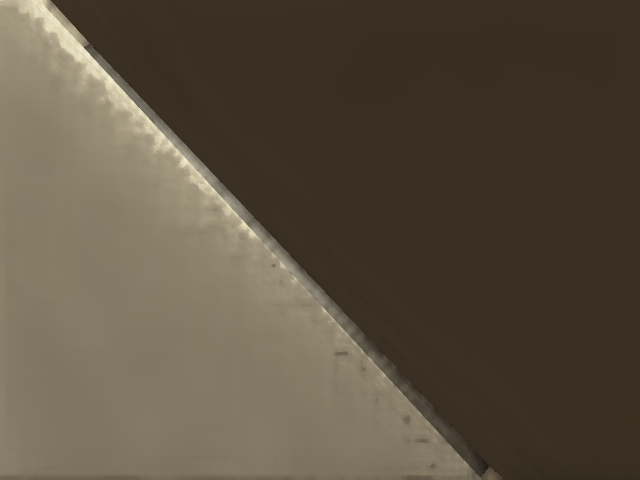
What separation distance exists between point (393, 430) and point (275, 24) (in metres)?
0.294

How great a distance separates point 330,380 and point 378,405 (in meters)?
0.139

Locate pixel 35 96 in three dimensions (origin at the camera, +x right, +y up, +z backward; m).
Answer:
(-0.125, 0.063, -0.111)

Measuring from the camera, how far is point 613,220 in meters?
0.066

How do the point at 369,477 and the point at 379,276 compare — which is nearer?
the point at 369,477

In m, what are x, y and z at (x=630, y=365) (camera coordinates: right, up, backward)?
(0.120, -0.048, -0.098)

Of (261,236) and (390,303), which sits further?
(261,236)

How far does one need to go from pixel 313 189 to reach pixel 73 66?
1.293 ft

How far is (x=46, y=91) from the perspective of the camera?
5.23 inches

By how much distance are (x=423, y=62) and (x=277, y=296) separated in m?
0.233

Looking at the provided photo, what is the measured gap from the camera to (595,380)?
0.400 feet

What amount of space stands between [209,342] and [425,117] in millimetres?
100

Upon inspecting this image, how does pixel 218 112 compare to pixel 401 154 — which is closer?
pixel 401 154

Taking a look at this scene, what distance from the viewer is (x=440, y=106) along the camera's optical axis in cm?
8.1

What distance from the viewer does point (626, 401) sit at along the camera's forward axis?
115mm

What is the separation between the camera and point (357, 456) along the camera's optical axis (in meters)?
0.098

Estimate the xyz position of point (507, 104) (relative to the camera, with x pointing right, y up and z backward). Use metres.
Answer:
(0.049, 0.035, -0.066)

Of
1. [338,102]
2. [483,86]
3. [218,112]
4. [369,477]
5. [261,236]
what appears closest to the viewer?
[483,86]

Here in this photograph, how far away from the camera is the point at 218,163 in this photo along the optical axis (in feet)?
3.314

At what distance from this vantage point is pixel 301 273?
7.401ft

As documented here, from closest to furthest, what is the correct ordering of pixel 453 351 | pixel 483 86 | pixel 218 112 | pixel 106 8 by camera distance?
pixel 483 86
pixel 453 351
pixel 218 112
pixel 106 8

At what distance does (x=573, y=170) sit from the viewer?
0.214 feet

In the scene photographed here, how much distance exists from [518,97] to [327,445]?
115mm
